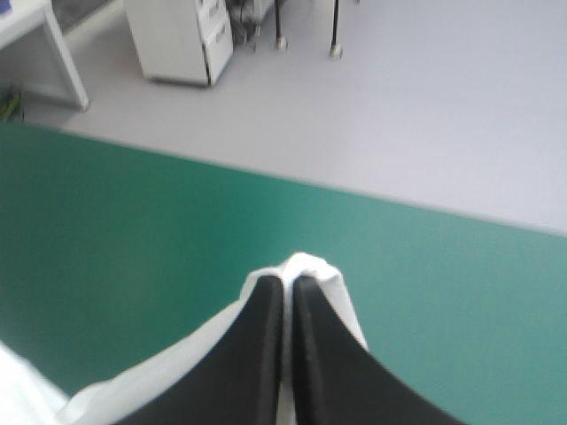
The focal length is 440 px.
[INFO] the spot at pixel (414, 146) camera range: 188.1 centimetres.
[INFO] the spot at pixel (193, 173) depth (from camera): 81.2 centimetres.
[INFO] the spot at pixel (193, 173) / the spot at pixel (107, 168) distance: 16.4 centimetres.
